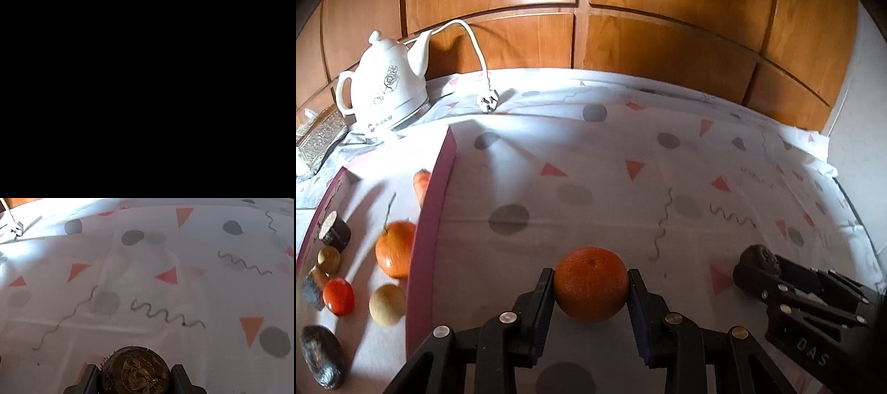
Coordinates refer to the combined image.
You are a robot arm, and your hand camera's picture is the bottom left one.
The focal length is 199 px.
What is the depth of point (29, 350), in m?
0.155
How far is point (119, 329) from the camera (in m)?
0.160
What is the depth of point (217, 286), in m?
0.175
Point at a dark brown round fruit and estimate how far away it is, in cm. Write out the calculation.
Position in the image: (136, 383)
Edges: (99, 381), (170, 381)
Size in pixels = 170 − 99 = 71 px
Real size ≈ 4.0 cm
Depth = focal length × real size ÷ size in pixels = 199 × 4.0 ÷ 71 = 11.2 cm
